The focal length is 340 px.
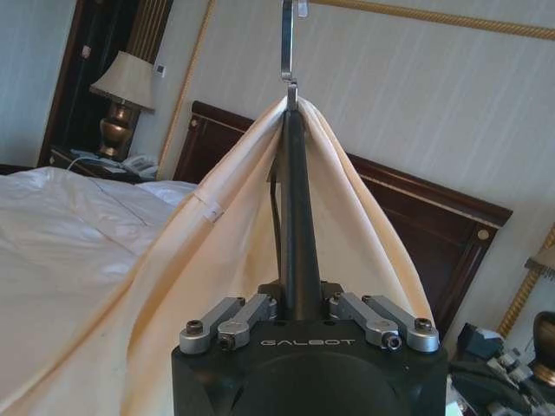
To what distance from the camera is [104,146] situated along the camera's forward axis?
7.971 ft

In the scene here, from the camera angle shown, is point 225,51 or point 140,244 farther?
point 225,51

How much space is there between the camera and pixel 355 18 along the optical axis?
74.51 inches

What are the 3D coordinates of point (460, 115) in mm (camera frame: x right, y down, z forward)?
(884, -476, 1660)

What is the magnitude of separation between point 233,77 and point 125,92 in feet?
2.393

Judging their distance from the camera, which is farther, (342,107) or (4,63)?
(4,63)

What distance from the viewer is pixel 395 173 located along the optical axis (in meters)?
1.741

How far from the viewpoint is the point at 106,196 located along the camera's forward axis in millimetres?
1393

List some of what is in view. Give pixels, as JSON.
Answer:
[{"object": "clothes", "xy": [218, 261]}]

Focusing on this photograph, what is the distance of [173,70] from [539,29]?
7.140 feet

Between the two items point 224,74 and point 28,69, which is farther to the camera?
point 28,69

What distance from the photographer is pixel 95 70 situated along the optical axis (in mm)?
3239

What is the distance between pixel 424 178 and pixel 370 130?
1.252ft

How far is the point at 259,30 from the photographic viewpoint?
2161 millimetres

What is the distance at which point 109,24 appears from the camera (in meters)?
3.165

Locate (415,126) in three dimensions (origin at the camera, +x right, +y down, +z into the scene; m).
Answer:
(0.701, -0.446, 1.749)

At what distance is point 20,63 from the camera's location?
9.469 ft

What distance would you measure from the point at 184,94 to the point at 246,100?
0.537m
